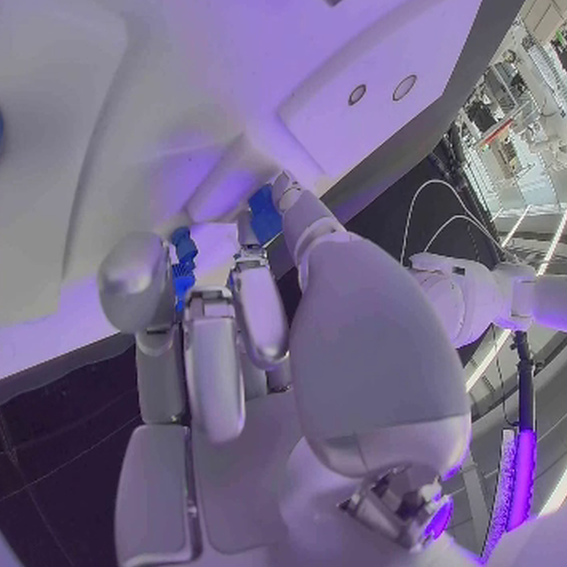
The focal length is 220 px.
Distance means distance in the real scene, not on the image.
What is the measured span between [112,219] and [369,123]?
16.9 centimetres

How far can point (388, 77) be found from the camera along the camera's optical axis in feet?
0.30

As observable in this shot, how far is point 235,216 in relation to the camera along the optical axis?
0.467 feet

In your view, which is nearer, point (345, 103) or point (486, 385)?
point (345, 103)

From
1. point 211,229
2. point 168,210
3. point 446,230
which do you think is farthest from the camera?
point 446,230

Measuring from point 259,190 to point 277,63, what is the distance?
6.8cm

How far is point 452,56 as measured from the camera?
0.10m

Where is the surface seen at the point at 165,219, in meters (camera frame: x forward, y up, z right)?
(0.110, 0.027, -0.067)

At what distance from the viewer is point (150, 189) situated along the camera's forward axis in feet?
0.28

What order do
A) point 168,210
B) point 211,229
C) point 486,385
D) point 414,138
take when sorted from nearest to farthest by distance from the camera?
point 168,210, point 211,229, point 414,138, point 486,385

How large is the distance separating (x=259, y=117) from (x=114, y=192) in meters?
0.07

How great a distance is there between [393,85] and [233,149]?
0.346 feet

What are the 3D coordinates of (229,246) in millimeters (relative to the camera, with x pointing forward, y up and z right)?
(204, 28, -53)

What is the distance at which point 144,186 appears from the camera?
0.08 m

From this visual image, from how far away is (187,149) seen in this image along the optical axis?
0.263 ft

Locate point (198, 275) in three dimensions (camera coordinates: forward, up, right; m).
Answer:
(0.216, 0.006, -0.088)

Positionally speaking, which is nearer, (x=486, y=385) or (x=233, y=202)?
(x=233, y=202)

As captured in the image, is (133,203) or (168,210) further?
(168,210)

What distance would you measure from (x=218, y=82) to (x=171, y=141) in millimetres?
26

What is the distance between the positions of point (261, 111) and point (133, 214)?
0.238 feet

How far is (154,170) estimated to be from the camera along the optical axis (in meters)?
0.08

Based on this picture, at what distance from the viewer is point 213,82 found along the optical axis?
0.199 ft

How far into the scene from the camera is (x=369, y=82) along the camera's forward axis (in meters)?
0.09
